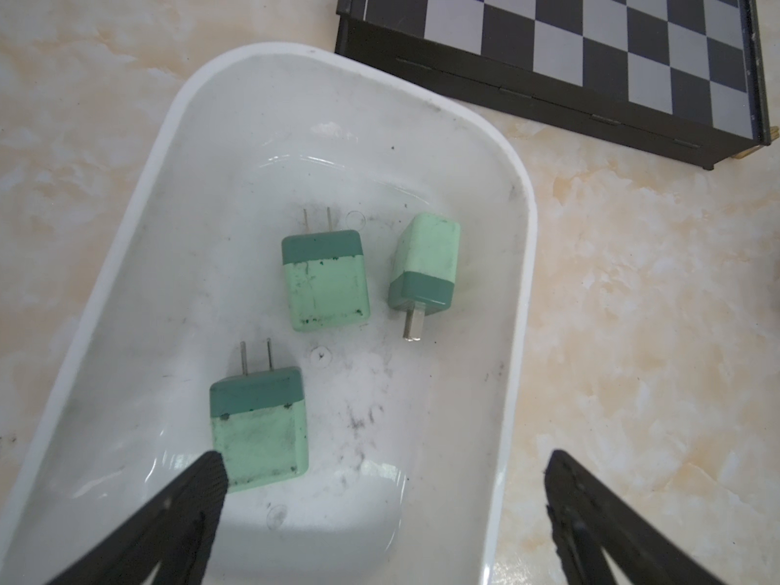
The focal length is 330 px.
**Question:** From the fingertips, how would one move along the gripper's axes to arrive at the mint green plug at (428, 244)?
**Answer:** To get to the mint green plug at (428, 244): 20 mm to the right, 32 mm up and 93 mm forward.

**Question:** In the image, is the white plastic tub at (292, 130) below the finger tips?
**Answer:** No.

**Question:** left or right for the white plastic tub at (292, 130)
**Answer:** From what I can see, left.

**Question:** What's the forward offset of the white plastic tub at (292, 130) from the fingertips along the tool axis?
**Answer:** About 138 mm along the axis.

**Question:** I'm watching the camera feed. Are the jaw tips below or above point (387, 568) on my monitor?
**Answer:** The jaw tips appear above point (387, 568) in the camera image.

